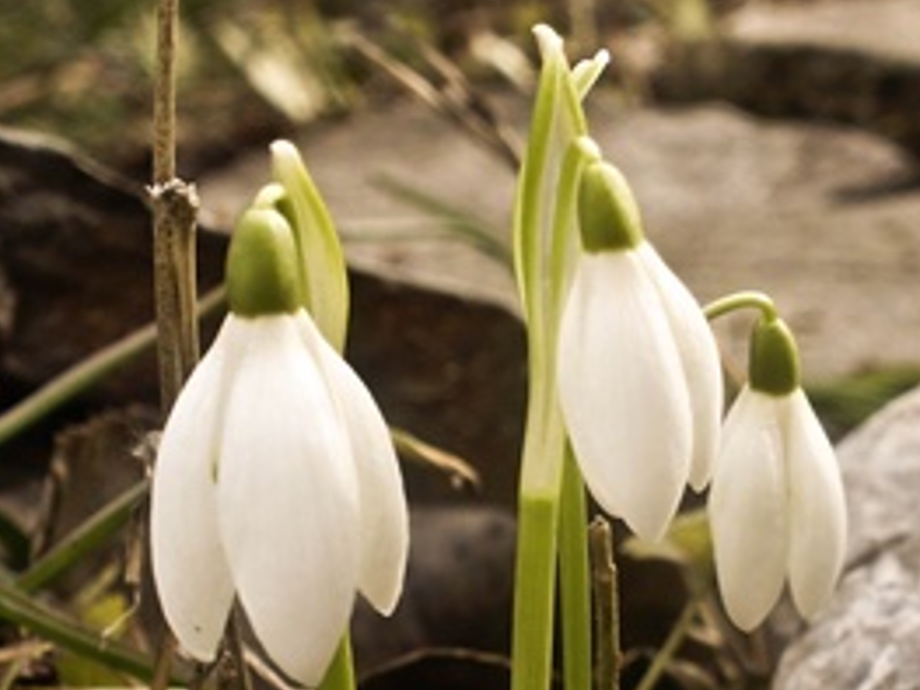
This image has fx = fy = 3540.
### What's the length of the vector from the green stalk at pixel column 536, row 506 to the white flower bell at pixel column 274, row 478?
2.1 cm

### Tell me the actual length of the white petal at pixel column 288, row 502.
2.2 cm

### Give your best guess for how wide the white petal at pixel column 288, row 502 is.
0.9 cm

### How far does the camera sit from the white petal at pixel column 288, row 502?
21.4 cm

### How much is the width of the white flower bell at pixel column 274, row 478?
1.5 cm

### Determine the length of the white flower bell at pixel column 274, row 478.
2.9 cm

